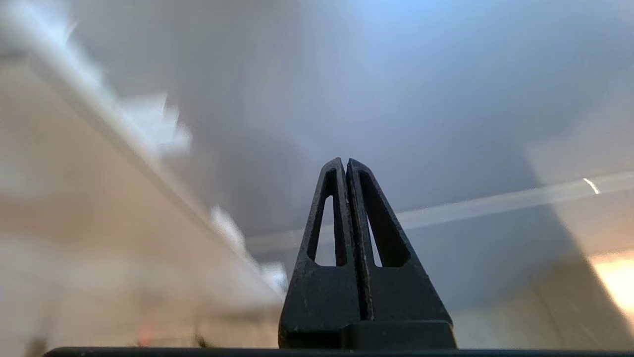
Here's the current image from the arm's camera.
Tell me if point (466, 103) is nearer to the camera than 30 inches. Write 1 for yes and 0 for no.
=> 1
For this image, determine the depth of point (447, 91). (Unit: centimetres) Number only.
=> 34.6
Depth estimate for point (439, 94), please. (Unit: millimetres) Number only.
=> 348
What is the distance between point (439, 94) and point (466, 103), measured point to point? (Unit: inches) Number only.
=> 1.3
